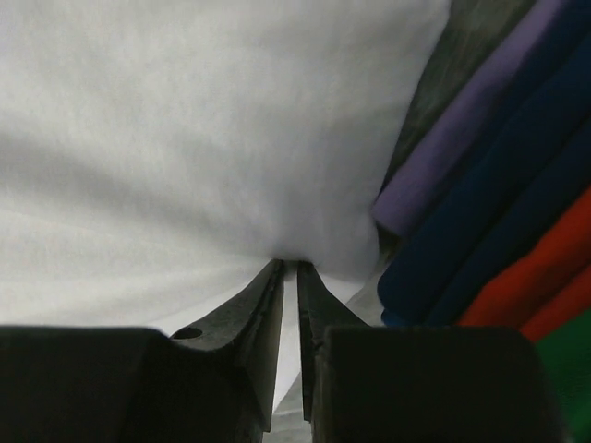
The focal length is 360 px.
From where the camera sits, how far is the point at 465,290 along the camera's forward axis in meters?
0.115

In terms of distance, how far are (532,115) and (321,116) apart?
0.191ft

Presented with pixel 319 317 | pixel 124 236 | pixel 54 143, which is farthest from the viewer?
pixel 124 236

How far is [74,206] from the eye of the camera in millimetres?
119

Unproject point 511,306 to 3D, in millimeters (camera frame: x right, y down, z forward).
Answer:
(60, 25, 104)

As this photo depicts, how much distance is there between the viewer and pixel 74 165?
0.111m

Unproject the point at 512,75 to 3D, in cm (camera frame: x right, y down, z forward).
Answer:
(5.8, -4.0, 10.0)

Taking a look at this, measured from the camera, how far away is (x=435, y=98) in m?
0.116

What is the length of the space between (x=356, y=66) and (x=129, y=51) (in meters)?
0.064

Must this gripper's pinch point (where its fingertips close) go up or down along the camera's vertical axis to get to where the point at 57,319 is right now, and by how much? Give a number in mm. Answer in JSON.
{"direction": "down", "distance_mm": 23}

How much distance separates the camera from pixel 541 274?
96mm

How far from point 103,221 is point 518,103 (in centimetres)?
13.4

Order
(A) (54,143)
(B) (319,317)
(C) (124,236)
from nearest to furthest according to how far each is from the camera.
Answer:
(B) (319,317)
(A) (54,143)
(C) (124,236)

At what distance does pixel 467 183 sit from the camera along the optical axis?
10.6cm

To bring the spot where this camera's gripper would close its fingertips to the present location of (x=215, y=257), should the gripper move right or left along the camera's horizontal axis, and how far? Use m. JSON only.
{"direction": "left", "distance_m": 0.029}

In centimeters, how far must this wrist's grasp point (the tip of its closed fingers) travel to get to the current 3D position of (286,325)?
4.0

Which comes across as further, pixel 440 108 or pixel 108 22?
pixel 440 108

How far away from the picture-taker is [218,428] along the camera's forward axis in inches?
2.69

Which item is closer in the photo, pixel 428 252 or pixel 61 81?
pixel 61 81

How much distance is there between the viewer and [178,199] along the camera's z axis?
122mm

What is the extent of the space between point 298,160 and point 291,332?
3.67 inches

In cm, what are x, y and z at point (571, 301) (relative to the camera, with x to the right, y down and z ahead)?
(6.1, 1.8, 8.1)

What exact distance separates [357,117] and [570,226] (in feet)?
0.218

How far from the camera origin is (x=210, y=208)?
0.415 ft

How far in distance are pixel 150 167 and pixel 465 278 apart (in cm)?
10.6

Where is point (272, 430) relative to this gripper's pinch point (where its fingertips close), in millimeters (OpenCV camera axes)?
(-16, 133, 110)
